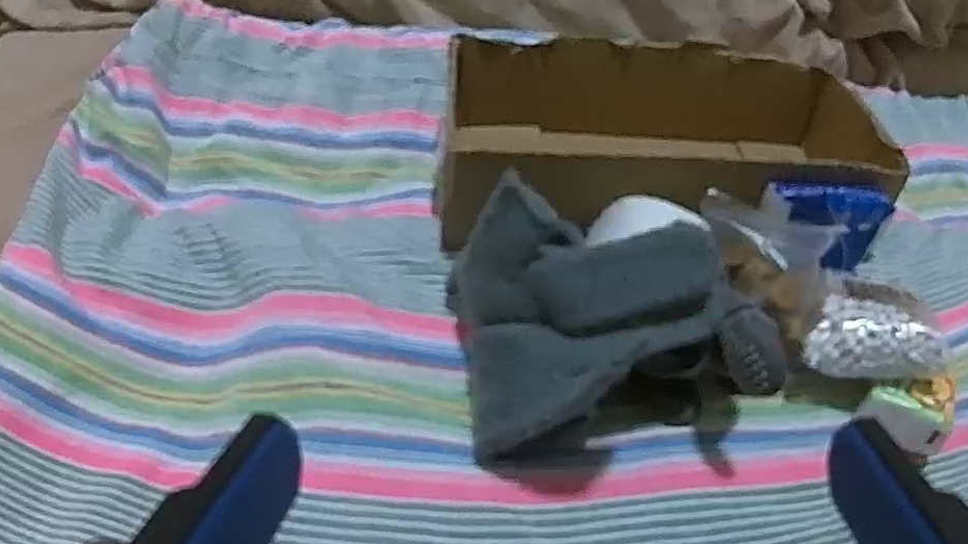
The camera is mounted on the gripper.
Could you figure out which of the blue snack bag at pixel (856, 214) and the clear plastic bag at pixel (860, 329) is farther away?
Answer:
the blue snack bag
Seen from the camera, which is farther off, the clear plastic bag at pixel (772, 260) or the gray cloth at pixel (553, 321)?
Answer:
the clear plastic bag
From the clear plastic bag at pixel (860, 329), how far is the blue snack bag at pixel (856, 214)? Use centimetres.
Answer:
roughly 7.5 centimetres
